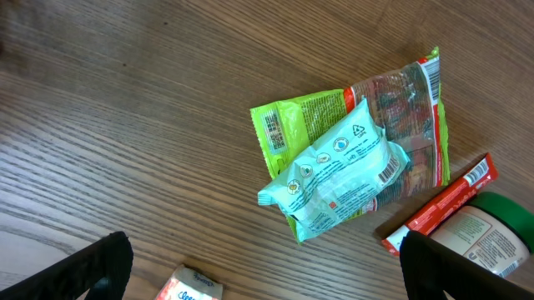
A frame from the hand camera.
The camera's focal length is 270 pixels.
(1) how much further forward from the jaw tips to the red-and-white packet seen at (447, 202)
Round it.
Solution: 17 centimetres.
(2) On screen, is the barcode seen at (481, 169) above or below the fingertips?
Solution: Above.
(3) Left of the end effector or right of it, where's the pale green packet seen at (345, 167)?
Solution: Right.
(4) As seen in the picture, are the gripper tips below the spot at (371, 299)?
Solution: No.
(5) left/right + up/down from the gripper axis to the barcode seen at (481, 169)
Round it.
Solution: Right by 23 centimetres, down by 7 centimetres.
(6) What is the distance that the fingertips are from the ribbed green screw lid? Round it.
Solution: 30 centimetres.
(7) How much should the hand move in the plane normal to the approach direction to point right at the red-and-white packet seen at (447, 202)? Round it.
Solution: Right by 19 centimetres, down by 11 centimetres.
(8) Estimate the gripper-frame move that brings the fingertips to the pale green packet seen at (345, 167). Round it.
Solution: Right by 7 centimetres, down by 4 centimetres, forward by 13 centimetres.
